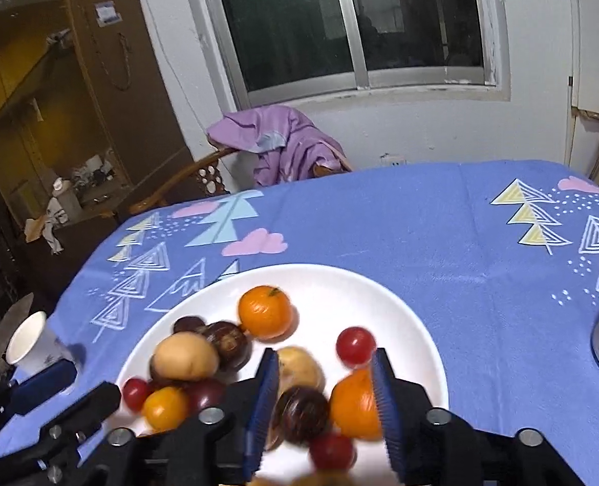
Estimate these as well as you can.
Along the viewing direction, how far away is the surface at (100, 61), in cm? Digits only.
81.1
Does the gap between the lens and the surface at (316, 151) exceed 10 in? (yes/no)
Yes.
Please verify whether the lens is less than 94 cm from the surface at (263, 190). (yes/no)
Yes.
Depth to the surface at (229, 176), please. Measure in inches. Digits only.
54.4
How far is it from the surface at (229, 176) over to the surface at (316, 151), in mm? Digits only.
657
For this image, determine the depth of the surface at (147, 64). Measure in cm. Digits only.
105.3
